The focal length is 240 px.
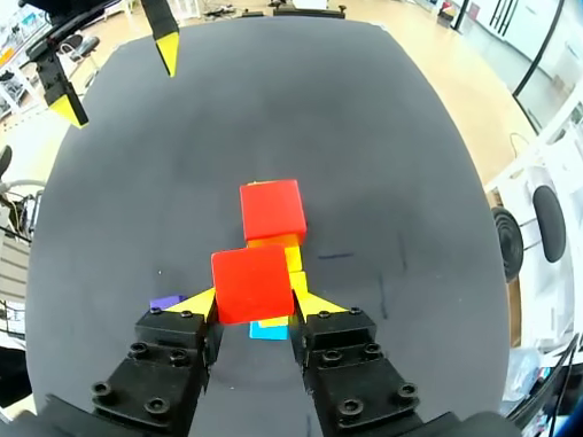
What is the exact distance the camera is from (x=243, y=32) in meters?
0.375

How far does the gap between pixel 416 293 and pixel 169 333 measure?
0.236 m

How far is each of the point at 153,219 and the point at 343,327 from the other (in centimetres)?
23.0

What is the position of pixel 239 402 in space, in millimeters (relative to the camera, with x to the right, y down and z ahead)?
(-42, 174, 176)

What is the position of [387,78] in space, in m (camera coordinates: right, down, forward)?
(0.172, -0.235, 0.344)

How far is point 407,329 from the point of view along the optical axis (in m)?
0.210

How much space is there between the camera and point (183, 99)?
11.72 inches

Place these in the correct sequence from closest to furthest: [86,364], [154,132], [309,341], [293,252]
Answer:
[309,341]
[293,252]
[86,364]
[154,132]

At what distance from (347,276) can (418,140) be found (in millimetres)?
218

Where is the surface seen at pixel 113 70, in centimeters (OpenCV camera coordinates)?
(-36.3, -30.7, 33.0)

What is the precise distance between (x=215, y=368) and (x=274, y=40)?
0.508 m

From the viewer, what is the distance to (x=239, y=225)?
238 mm

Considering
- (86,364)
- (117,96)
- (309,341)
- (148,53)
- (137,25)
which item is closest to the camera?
(309,341)

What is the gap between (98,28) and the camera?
1.919 m

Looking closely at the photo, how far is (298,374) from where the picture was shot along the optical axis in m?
0.191

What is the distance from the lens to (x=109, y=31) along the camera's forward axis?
1.802m

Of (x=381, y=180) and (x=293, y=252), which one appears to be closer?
(x=293, y=252)

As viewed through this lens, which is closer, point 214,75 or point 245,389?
point 245,389

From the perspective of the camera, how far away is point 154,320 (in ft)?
0.236

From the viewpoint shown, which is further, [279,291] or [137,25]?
[137,25]

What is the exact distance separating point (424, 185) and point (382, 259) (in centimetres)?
11.6

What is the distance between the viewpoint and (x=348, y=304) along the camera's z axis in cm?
21.8

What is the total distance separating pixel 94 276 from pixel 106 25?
4.225 meters
